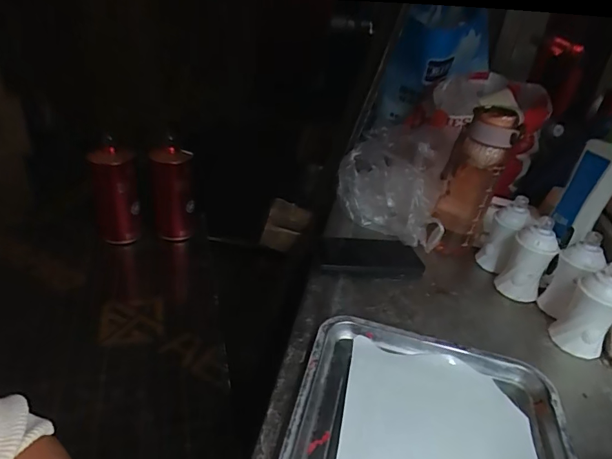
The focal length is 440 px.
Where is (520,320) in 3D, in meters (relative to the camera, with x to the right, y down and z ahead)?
(0.286, 0.121, 0.579)

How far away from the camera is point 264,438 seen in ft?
1.266

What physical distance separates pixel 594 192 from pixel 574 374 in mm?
337

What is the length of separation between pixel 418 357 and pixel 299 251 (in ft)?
1.532

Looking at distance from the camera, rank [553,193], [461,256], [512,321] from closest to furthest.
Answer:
1. [512,321]
2. [461,256]
3. [553,193]

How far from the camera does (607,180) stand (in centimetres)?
69.2

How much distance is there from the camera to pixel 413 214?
67.0 centimetres

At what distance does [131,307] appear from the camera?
727mm

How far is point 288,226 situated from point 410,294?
39.7 centimetres

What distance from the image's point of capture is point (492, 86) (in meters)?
0.958

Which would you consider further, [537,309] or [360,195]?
[360,195]

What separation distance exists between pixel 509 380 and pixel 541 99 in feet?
2.145

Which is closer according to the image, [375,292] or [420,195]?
[375,292]

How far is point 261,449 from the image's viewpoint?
14.87 inches

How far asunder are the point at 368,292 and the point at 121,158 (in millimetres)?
561

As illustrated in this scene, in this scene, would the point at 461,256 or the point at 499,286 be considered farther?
the point at 461,256

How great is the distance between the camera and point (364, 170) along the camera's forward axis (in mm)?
726

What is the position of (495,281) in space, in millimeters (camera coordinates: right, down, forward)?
(278, 76, 639)

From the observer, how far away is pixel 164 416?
0.533 metres

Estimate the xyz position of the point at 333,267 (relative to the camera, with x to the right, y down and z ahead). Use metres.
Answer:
(0.038, 0.054, 0.611)

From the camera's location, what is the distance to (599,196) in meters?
0.712

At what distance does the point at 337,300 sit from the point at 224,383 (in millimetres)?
200

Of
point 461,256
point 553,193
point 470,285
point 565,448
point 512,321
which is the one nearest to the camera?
point 565,448
